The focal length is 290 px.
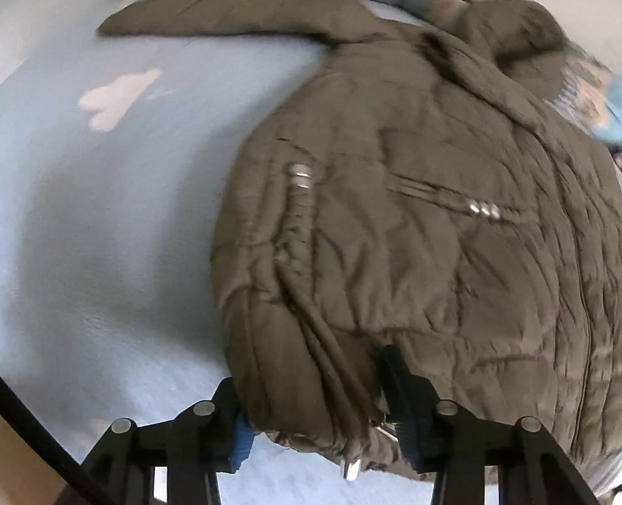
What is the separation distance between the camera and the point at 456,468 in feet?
0.145

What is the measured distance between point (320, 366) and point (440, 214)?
10.8cm

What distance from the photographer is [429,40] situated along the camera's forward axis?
242mm

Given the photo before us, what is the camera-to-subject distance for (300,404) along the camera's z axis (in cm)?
7.8

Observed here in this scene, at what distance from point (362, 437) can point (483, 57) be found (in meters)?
0.502

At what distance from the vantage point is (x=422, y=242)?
5.23 inches

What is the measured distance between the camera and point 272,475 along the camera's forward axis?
0.117 meters

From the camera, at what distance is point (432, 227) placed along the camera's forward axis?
14.1 cm

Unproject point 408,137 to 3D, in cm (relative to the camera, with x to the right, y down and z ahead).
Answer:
(6.2, -7.5, 17.1)

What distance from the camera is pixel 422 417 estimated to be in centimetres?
6.5

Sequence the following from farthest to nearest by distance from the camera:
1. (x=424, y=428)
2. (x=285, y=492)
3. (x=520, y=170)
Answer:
(x=520, y=170), (x=285, y=492), (x=424, y=428)

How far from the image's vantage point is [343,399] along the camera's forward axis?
3.21 inches

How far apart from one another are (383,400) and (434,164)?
0.461 ft

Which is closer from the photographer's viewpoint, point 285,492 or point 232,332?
point 232,332

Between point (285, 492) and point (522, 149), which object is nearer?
point (285, 492)

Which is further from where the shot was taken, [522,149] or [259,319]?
[522,149]

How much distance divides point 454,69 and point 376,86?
9.9cm

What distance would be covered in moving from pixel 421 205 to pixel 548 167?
0.572ft

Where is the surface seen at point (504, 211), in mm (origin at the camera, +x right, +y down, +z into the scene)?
(123, -29, 156)

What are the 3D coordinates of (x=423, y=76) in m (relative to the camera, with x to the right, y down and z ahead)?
(0.098, -0.161, 0.215)

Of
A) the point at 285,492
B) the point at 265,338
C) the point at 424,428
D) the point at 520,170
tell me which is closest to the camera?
the point at 424,428

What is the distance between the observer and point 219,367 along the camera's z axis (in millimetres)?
124
